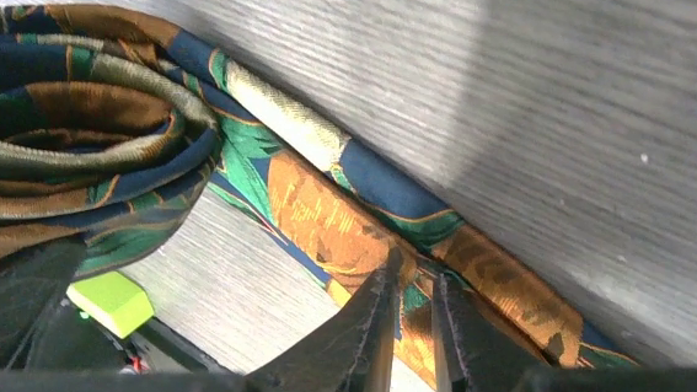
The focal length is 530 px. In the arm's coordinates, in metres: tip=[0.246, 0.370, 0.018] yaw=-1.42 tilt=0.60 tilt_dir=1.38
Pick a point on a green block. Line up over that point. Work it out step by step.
Green block: at (105, 295)
Going straight down, the gripper lands at: (411, 283)
Gap right in the picture ≈ -0.220 m
Gap up in the picture ≈ -0.127 m
Picture right, in the arm's axes = (cos(yaw), sin(yaw)) = (cos(-1.42), sin(-1.42)) = (0.150, -0.989)
Picture up, in the arm's axes = (-sin(yaw), cos(yaw)) = (0.989, 0.150)
Move = gap right * picture right + gap up * picture up = -0.220 * (0.150, -0.989) + (-0.127) * (0.989, 0.150) = (-0.159, 0.199) m
New position = tip + move = (0.246, 0.370) + (-0.159, 0.199) = (0.087, 0.569) m
Distance to move = sqrt((-0.159)^2 + 0.199^2) = 0.255 m
Lined up before moving (within 0.02 m)? 0.255 >= 0.02, so no
